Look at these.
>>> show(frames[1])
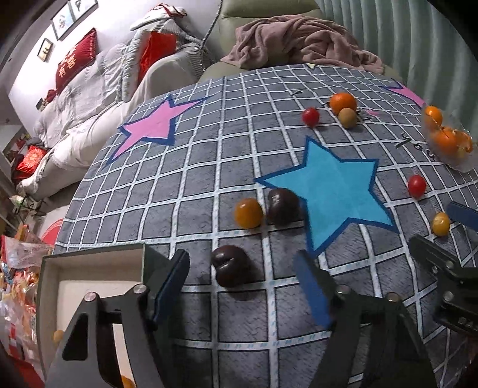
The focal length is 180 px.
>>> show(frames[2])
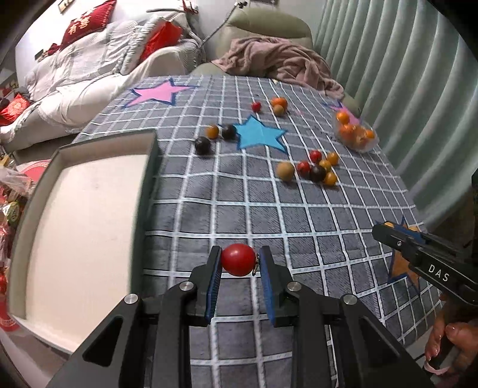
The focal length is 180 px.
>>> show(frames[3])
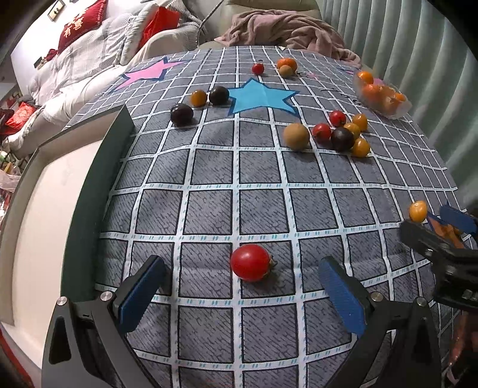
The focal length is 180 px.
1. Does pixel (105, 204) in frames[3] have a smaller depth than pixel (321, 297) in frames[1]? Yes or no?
no
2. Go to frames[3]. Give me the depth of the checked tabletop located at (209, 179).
5.8 in
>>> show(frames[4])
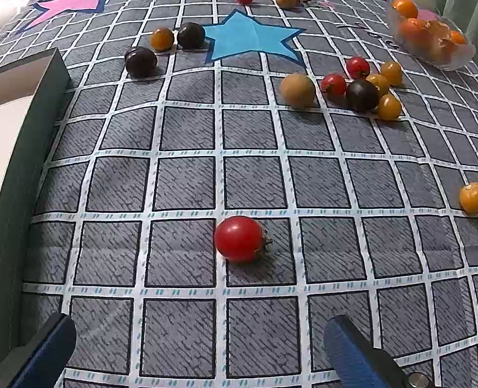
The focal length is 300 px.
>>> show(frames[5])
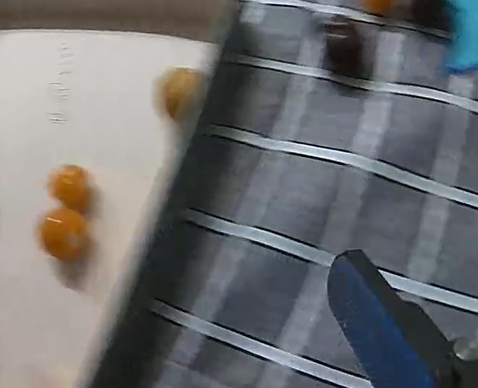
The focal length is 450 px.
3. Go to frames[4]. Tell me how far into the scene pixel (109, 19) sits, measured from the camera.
11.9 in
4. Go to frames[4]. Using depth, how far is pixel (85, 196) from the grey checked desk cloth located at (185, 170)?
2.4 in
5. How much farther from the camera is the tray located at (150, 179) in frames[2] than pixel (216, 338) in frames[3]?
4.7 in
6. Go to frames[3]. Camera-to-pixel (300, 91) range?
9.5 in
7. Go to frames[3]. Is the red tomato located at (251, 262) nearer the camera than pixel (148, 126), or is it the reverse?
the red tomato located at (251, 262)
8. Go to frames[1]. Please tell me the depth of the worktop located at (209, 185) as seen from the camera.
7.0 in
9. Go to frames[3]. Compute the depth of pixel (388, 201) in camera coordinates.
5.4 in
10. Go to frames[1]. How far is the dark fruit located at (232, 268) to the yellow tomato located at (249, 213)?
1.7 in
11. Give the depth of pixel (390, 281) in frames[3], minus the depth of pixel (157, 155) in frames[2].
-6.0 in
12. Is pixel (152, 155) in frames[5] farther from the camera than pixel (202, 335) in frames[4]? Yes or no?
yes
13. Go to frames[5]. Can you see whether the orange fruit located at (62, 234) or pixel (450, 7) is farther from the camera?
pixel (450, 7)
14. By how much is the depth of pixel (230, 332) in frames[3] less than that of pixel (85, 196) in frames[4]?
2.6 in
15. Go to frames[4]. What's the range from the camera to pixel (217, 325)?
5.0 in
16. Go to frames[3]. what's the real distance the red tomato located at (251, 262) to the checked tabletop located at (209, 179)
3.1 in
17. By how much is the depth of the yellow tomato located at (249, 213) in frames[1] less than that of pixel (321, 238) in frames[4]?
0.8 in
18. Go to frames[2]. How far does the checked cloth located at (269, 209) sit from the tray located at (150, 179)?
6.0 in
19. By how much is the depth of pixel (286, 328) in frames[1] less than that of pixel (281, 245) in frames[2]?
3.9 in
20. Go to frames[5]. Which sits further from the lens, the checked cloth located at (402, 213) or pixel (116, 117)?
pixel (116, 117)
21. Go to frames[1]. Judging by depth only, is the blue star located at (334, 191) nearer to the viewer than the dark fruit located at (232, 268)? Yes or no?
no
